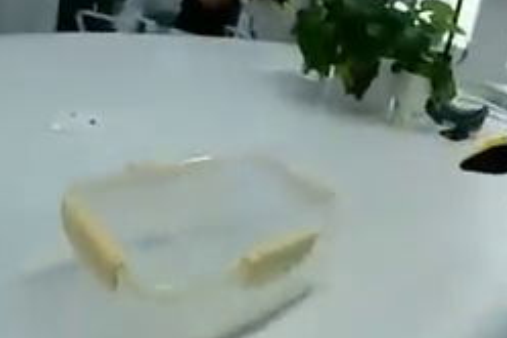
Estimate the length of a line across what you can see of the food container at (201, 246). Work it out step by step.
Physical span ≈ 12.4 cm
Opposite edges: (179, 165), (246, 330)
Span in the image = sqrt((246 - 179)^2 + (330 - 165)^2) = 178 px
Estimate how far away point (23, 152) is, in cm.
41.5
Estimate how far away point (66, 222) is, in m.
0.235
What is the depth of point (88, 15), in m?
2.944
